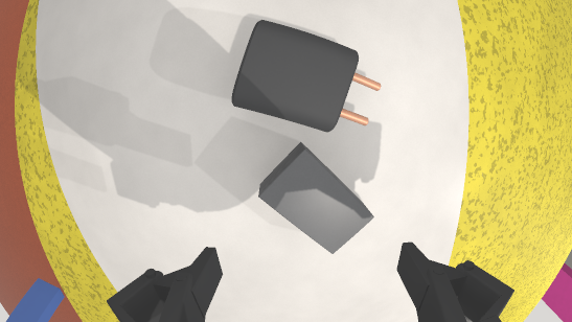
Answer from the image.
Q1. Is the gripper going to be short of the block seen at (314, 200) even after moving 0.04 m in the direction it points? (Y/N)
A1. N

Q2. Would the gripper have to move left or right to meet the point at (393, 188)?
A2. right

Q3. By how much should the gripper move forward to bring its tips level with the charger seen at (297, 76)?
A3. about 1.6 cm

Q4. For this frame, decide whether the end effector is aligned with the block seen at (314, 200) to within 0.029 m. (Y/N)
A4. Y

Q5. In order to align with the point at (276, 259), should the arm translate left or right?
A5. left

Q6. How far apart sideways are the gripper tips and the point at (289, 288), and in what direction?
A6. left 1.5 cm

